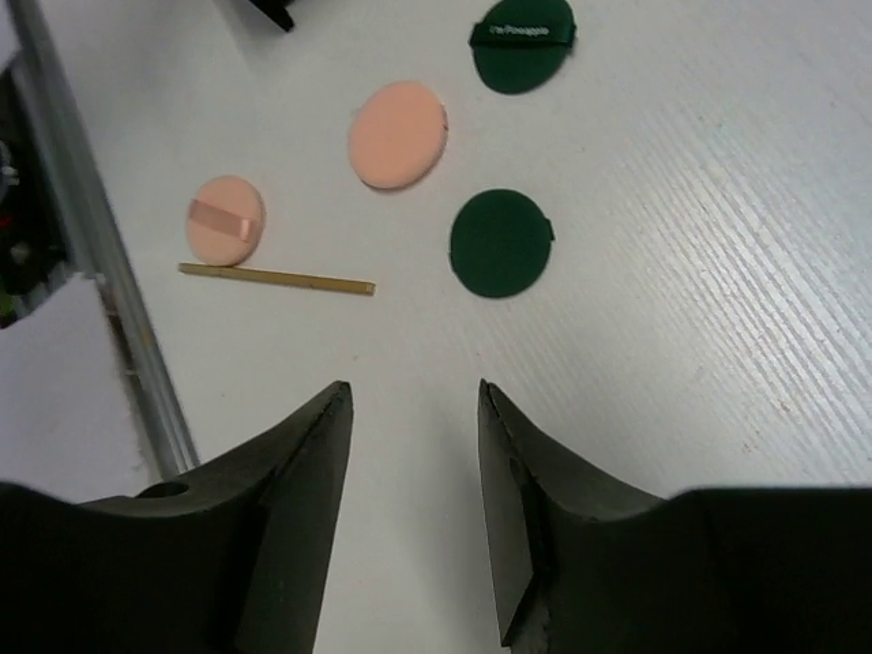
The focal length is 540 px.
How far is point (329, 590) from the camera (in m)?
0.29
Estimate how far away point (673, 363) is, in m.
0.23
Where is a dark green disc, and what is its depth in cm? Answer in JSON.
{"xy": [500, 232], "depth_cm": 26.3}
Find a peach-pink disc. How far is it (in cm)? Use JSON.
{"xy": [398, 135], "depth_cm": 29.1}
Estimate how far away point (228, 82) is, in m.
0.36
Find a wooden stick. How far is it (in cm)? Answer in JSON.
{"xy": [192, 269], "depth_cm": 35.6}
